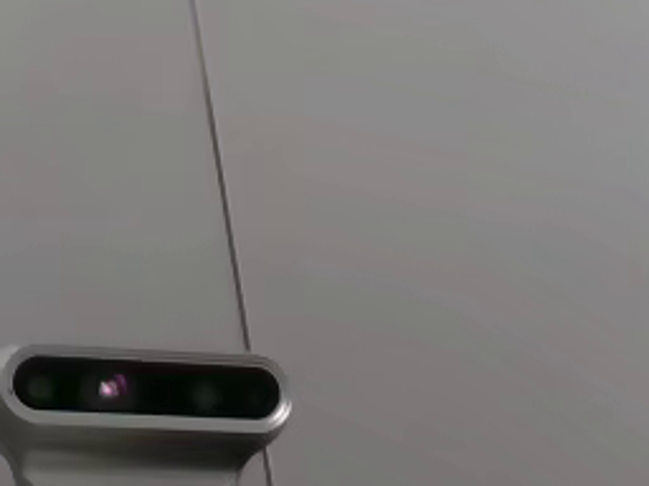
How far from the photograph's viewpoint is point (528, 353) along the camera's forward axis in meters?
0.809

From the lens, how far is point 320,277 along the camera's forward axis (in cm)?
78.3

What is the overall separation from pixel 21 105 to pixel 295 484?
0.232m

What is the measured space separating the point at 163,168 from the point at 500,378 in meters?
0.204

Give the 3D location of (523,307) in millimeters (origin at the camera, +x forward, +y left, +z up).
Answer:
(812, -102, -33)

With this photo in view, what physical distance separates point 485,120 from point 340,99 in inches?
3.13

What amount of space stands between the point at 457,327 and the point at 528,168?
9.5cm

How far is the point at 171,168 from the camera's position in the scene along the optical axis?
0.766 metres

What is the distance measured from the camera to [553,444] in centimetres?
80.5

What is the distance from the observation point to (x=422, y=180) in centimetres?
80.6

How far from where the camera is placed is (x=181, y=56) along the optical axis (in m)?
0.773

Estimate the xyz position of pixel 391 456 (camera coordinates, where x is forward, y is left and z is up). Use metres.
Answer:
(0.780, -0.033, -0.107)

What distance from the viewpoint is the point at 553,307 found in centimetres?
81.6

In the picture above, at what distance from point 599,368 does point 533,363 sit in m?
0.036

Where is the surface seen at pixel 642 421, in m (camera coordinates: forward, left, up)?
(0.821, -0.162, -0.092)

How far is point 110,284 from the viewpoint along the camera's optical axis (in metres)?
0.750

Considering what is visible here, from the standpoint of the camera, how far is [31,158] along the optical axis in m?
0.745

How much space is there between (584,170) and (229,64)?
0.199 meters
